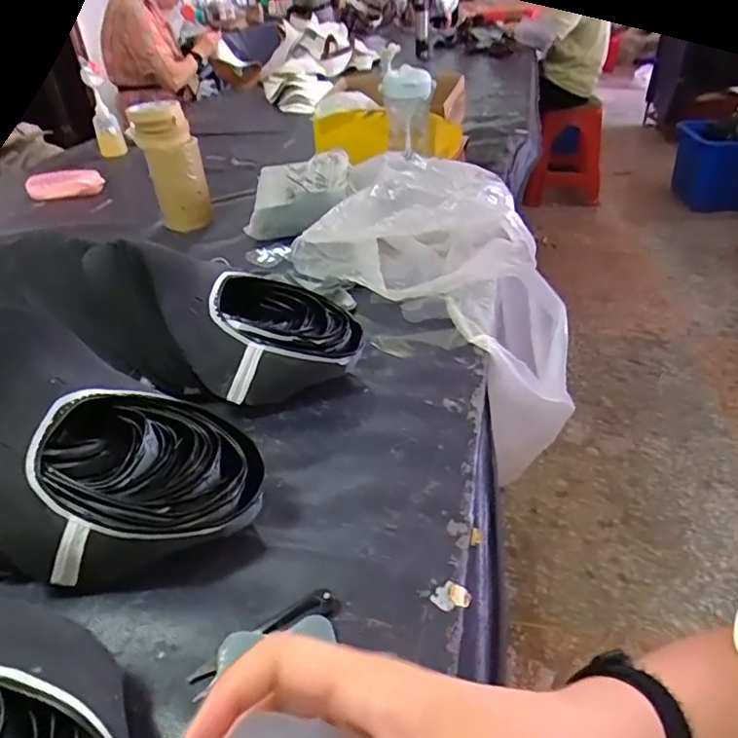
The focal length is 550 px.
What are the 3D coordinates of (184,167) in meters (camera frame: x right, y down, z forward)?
(-0.316, -0.345, 0.946)

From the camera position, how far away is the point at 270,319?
0.61m

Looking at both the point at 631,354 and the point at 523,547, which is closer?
the point at 523,547

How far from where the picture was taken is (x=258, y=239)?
36.73 inches

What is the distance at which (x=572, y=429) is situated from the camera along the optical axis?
160.8 centimetres

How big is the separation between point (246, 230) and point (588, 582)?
101.8 centimetres

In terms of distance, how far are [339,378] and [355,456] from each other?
0.11 meters

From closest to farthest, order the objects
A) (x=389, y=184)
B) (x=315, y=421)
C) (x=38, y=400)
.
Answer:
(x=38, y=400) → (x=315, y=421) → (x=389, y=184)

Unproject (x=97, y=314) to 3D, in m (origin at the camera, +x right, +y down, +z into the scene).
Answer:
(-0.262, -0.052, 0.532)

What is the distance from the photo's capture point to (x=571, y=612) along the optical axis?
45.42 inches

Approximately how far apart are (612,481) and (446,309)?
1.01m

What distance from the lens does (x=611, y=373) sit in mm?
1804

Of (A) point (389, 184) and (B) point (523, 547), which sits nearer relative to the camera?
(A) point (389, 184)

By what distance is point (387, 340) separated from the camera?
658mm

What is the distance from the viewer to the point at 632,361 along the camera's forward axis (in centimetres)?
183.2

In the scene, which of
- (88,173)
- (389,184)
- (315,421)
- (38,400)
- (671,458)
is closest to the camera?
(38,400)

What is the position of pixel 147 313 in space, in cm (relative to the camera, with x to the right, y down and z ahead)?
(-20.7, -5.2, 51.6)

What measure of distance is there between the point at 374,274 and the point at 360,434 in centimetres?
29.5

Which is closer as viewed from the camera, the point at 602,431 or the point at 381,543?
the point at 381,543

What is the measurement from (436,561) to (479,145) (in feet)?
3.67

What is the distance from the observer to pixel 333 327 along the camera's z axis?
577 mm

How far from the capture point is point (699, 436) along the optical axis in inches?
59.89

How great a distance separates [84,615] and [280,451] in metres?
0.20
